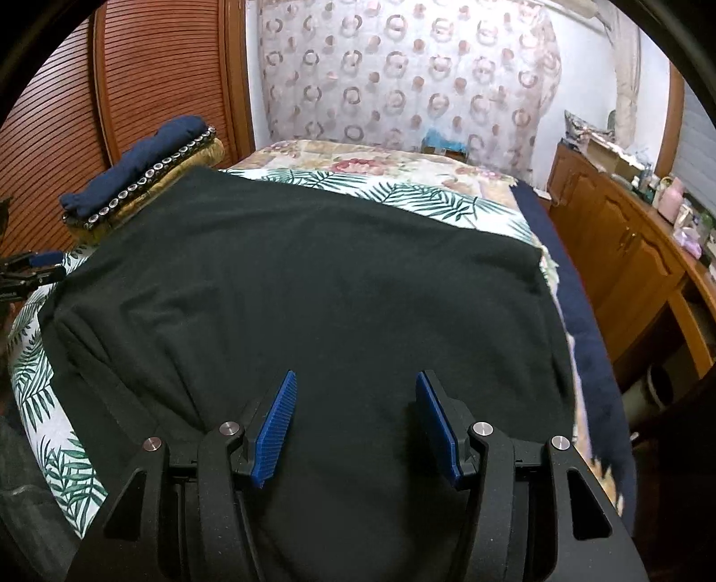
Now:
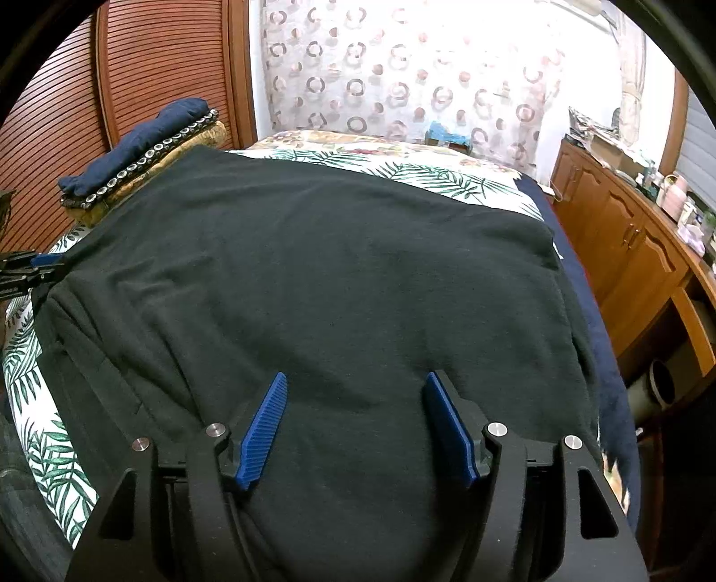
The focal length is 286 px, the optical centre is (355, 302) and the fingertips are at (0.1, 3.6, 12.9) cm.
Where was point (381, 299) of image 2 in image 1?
[374, 326]
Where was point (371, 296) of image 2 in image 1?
[364, 324]
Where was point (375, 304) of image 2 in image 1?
[368, 332]
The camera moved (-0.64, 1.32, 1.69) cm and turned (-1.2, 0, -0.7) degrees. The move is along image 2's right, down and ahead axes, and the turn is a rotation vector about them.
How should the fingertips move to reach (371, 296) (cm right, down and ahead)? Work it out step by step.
In image 1: (364, 324)
Lens distortion: small
Without the rotation = (364, 324) rotated by (1.2, 0, 0.7) degrees = (364, 318)
Shift in y = 318 - 296 = 22 px
Pixels from centre = 318 - 302 = 16 px
Depth = (focal length * move down - pixels from centre * move ahead) / shift = (286 * 1.32 - 16 * 1.69) / 22 = (377.52 - 27.04) / 22 = 350.48 / 22 = 15.9 cm
Right of the camera = (x - centre x) * depth / focal length = (371 - 355) * 15.9 / 286 = 0.9 cm
Down from the camera = (y - centre y) * depth / focal length = (296 - 302) * 15.9 / 286 = -0.3 cm
Offset = (right, down, depth) - fingertips = (0.9, -0.3, 15.9) - (0.1, 3.6, 12.9) = (0.8, -3.9, 3.0) cm
Between the fingers? no
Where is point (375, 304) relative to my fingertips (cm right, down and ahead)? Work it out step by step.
In image 1: (368, 332)
Lens distortion: small
Without the rotation = (368, 332) rotated by (1.2, 0, 0.7) degrees = (368, 326)
Shift in y = 326 - 304 = 22 px
Pixels from centre = 326 - 302 = 24 px
Depth = (focal length * move down - pixels from centre * move ahead) / shift = (286 * 1.32 - 24 * 1.69) / 22 = (377.52 - 40.56) / 22 = 336.96 / 22 = 15.3 cm
Right of the camera = (x - centre x) * depth / focal length = (375 - 355) * 15.3 / 286 = 1.1 cm
Down from the camera = (y - centre y) * depth / focal length = (304 - 302) * 15.3 / 286 = 0.1 cm
Offset = (right, down, depth) - fingertips = (1.1, 0.1, 15.3) - (0.1, 3.6, 12.9) = (1.0, -3.5, 2.4) cm
Between the fingers? no
